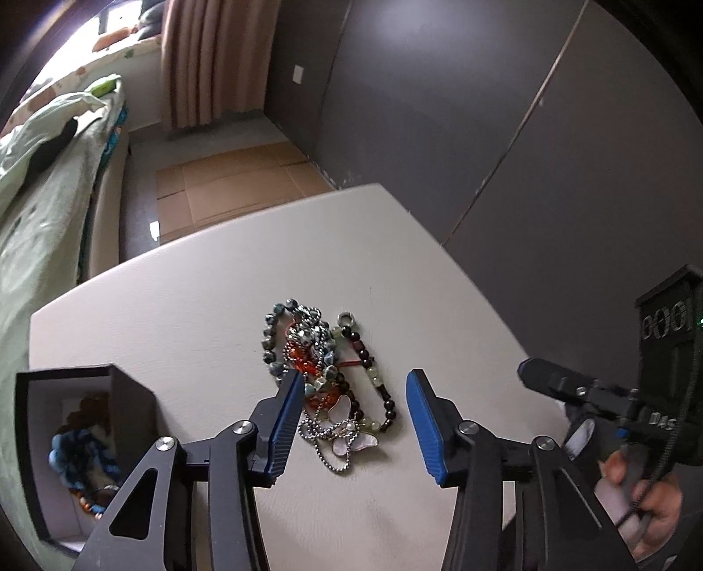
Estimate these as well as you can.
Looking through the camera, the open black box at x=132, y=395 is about 105 mm away.
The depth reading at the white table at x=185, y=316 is 173 mm.
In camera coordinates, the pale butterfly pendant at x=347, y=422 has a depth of 162 mm.
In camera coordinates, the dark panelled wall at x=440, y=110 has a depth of 503 mm.
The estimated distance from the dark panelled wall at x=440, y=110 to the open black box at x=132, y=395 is 731 mm.
